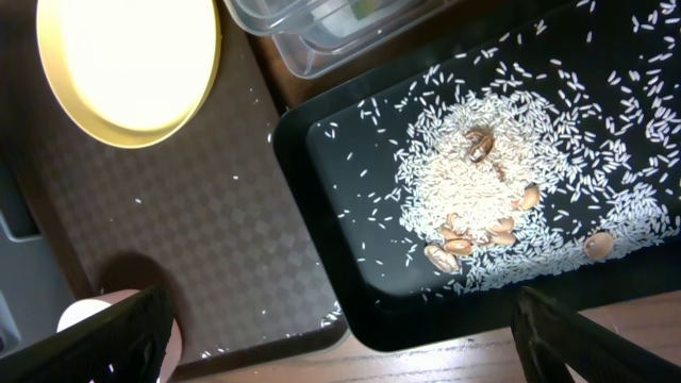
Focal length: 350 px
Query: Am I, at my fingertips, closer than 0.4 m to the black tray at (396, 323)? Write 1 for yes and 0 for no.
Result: 1
